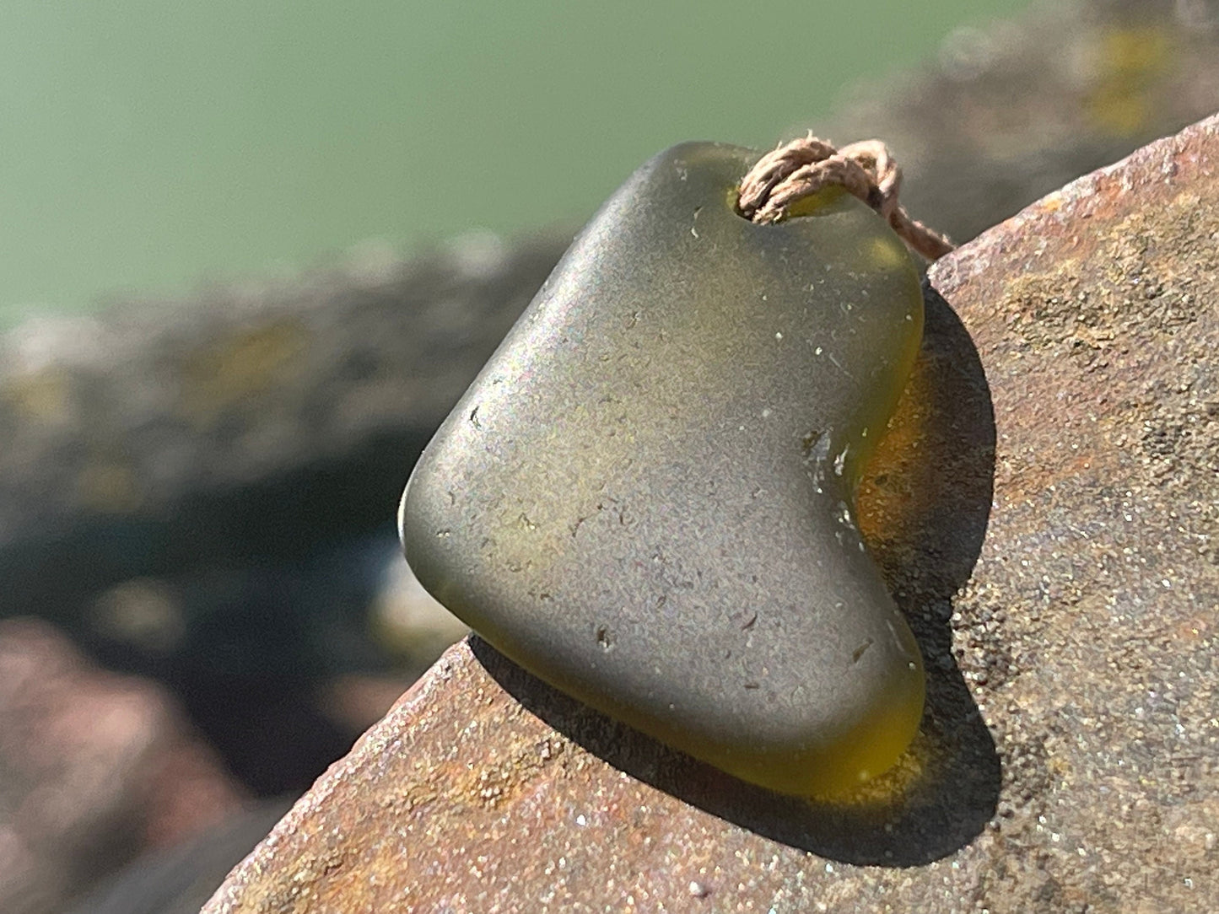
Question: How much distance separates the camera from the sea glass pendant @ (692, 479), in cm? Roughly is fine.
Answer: That's 7 cm.

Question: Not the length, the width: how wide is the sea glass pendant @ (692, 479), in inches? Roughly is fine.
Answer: 1 in or so.

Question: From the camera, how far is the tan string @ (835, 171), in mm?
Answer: Depth: 75 mm.

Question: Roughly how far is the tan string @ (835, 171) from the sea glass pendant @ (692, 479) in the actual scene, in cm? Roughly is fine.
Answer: I get 2 cm.

